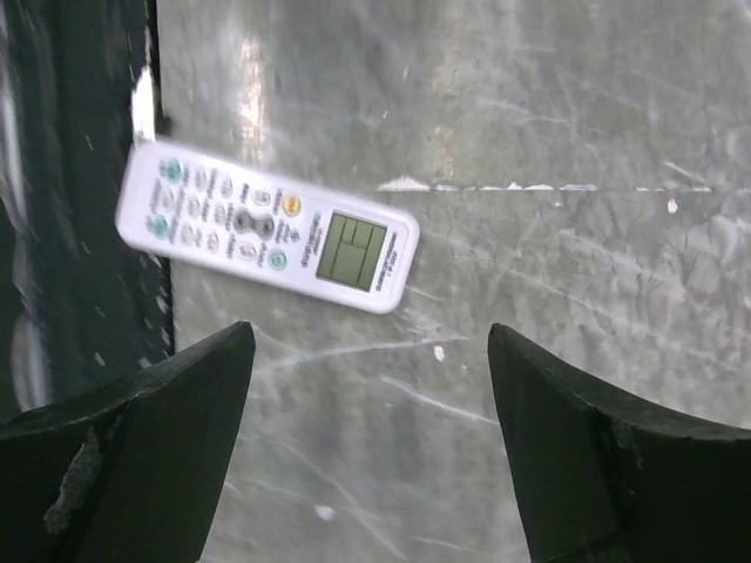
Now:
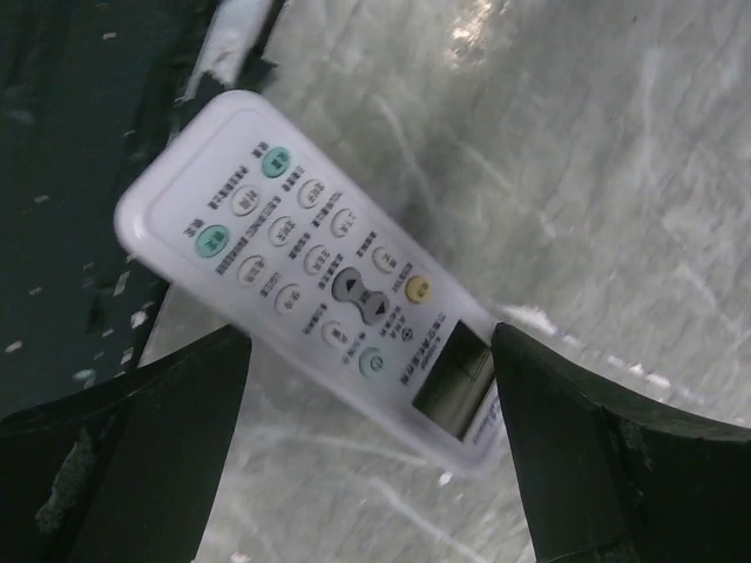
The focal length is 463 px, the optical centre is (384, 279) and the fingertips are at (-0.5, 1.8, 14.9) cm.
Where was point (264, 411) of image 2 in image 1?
[271, 347]
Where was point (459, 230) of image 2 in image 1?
[316, 151]
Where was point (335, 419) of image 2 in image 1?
[321, 332]
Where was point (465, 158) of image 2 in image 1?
[292, 111]
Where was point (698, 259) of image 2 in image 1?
[486, 89]
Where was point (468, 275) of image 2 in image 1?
[341, 176]
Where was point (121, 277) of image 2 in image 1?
[140, 276]
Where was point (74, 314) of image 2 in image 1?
[127, 317]
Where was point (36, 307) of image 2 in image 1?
[105, 321]
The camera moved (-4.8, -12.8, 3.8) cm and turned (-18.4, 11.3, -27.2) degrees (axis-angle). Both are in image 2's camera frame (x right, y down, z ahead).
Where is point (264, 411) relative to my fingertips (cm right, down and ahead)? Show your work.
Same point in image 1: (271, 347)
Lens distortion: small
With the camera's turn undone = (271, 347) rotated by (18.4, -11.3, 27.2) degrees = (182, 113)
Disparity in y = 113 − 411 = -298 px
Pixels from centre = 113 − 279 = -166 px
Depth = (focal length × move down − pixels from centre × move ahead) ÷ disparity = (463 × (-12.8) − (-166) × 3.8) ÷ (-298) = (-5926.4 − (-630.8)) ÷ (-298) = -5295.6 ÷ (-298) = 17.8 cm
Right of the camera = (x − centre x) × depth ÷ focal length = (264 − 384) × 17.8 ÷ 463 = -4.6 cm
Down from the camera = (y − centre y) × depth ÷ focal length = (411 − 279) × 17.8 ÷ 463 = 5.1 cm
From the fingertips = (right, down, depth) − fingertips = (-4.6, 5.1, 17.8) − (-0.5, 1.8, 14.9) = (-4.1, 3.3, 2.9) cm
Would the fingertips close on that exact spot? no
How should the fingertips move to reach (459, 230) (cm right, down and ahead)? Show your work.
Same point in image 1: (316, 151)
Lens distortion: small
With the camera's turn undone = (316, 151) rotated by (18.4, -11.3, 27.2) degrees = (323, -82)
Disparity in y = -82 − 230 = -312 px
Pixels from centre = -82 − 279 = -361 px
Depth = (focal length × move down − pixels from centre × move ahead) ÷ disparity = (463 × (-12.8) − (-361) × 3.8) ÷ (-312) = (-5926.4 − (-1371.8)) ÷ (-312) = -4554.6 ÷ (-312) = 14.6 cm
Right of the camera = (x − centre x) × depth ÷ focal length = (459 − 384) × 14.6 ÷ 463 = 2.4 cm
Down from the camera = (y − centre y) × depth ÷ focal length = (230 − 279) × 14.6 ÷ 463 = -1.5 cm
From the fingertips = (right, down, depth) − fingertips = (2.4, -1.5, 14.6) − (-0.5, 1.8, 14.9) = (2.9, -3.3, -0.3) cm
Would the fingertips close on that exact spot? no
